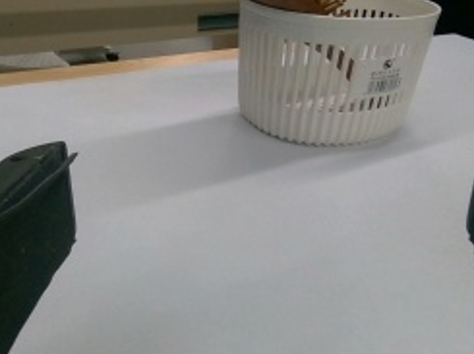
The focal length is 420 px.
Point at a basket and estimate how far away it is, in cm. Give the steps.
Location: (327, 68)
Edges: (240, 8), (420, 68)
Size in pixels = √((420 − 240)² + (68 − 8)²) = 190 px
True size ≈ 14.4 cm
Depth = focal length × true size / size in pixels = 420 × 14.4 / 190 = 31.8 cm
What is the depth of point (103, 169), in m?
0.285
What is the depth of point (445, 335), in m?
0.184
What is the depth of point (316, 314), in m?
0.190
